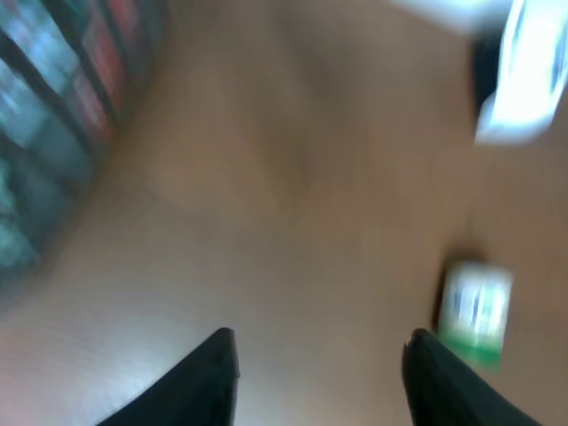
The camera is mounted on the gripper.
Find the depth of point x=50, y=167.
~14.7 in
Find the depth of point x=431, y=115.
~18.8 in
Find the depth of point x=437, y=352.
~3.0 in
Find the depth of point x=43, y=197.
~14.5 in
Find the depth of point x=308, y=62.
~18.3 in
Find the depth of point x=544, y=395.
~17.2 in
